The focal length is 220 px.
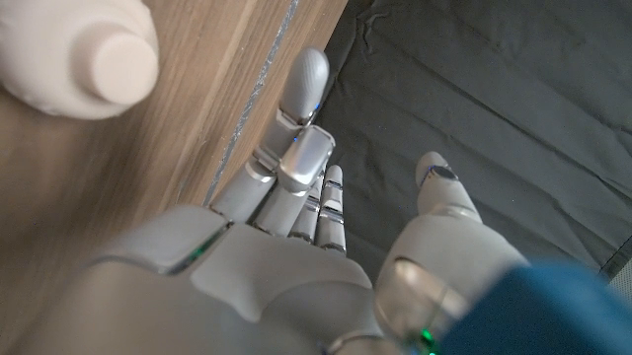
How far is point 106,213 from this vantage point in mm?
136

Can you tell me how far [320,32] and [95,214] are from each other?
0.387 meters

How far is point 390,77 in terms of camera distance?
49.1cm

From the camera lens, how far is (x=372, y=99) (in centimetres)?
50.0

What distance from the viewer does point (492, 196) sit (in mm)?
513

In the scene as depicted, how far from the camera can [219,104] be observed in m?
0.195

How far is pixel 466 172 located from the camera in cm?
50.8

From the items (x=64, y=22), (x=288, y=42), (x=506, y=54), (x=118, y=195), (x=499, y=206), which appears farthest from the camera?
(x=499, y=206)

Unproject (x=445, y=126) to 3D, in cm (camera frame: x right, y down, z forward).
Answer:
(28.4, -12.2, 49.7)

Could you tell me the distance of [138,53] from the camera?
0.081m

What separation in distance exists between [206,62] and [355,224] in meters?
0.453

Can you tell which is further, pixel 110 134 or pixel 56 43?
pixel 110 134

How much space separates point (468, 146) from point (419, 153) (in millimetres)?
109

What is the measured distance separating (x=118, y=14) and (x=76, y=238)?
0.118 m

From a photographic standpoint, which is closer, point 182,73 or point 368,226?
point 182,73

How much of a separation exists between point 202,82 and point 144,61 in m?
0.083

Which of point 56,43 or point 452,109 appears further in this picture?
point 452,109

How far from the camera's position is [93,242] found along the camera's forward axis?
138mm

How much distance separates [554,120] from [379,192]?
39.7 centimetres

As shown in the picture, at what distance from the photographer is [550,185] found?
501mm

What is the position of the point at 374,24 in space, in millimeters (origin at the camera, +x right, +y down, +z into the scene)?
(119, -323, 478)

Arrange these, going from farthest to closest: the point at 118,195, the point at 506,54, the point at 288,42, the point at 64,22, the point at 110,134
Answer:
the point at 506,54
the point at 288,42
the point at 118,195
the point at 110,134
the point at 64,22

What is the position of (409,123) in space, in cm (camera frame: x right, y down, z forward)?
(20.4, -12.9, 50.2)
